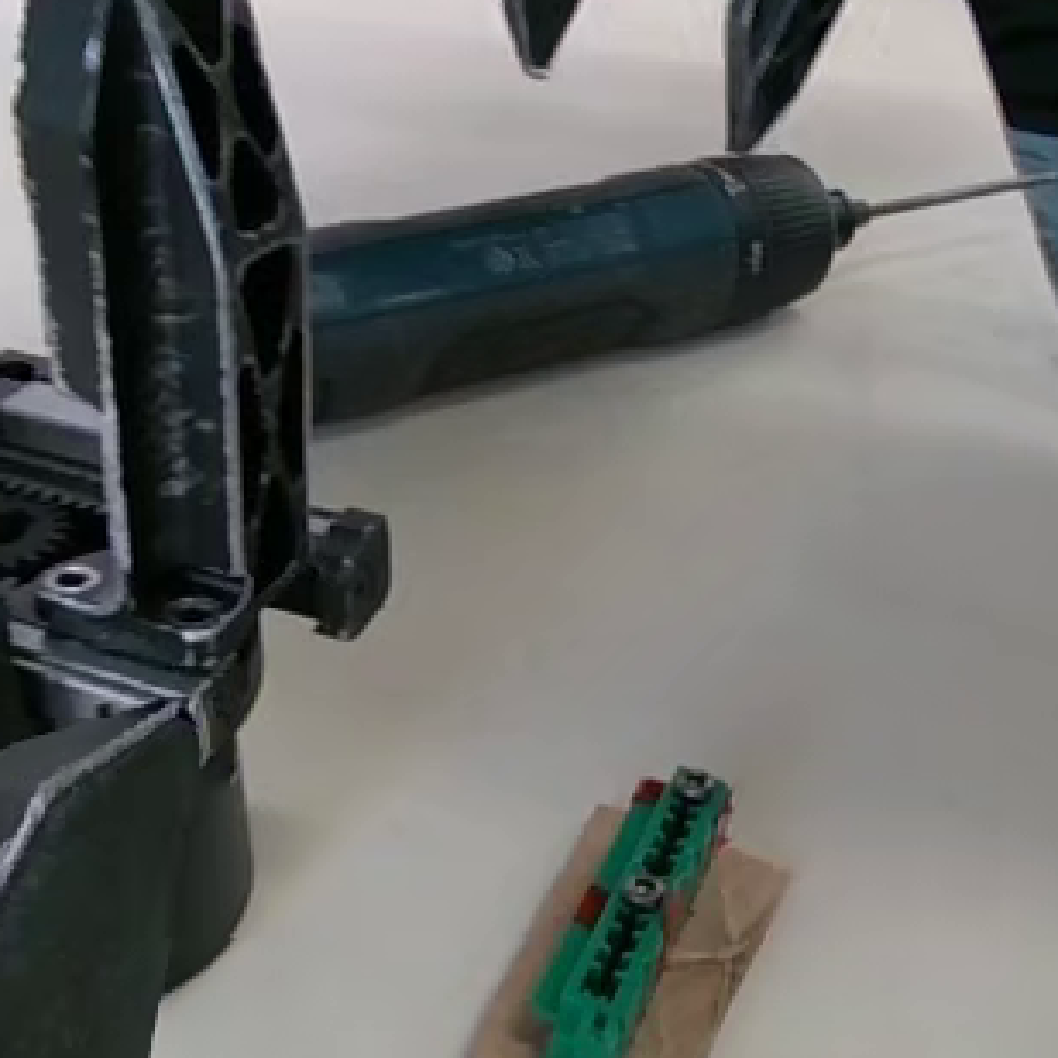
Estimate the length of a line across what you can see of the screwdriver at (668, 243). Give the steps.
Real span ≈ 3.9 cm
Edges: (652, 169), (690, 336)
Apparent span = sqrt((690 - 652)^2 + (336 - 169)^2) = 171 px
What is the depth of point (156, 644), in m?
0.14
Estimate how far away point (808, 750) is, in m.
0.22
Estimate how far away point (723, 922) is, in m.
0.19
